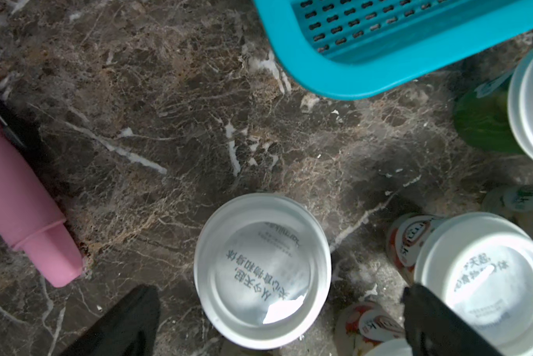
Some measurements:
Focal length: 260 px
### Right or left: which way to slide the gripper toward the slim pink bottle?
Aligning the TCP with the slim pink bottle requires a shift to the left.

### How far is it from the fingertips to the cup at pixel column 262, row 258? Answer in mm.
The distance from the fingertips to the cup at pixel column 262, row 258 is 41 mm.

### How far forward of the tool tip is the slim pink bottle, along the tool axis? Answer in mm.
The approach depth from the fingertips to the slim pink bottle is about 74 mm.

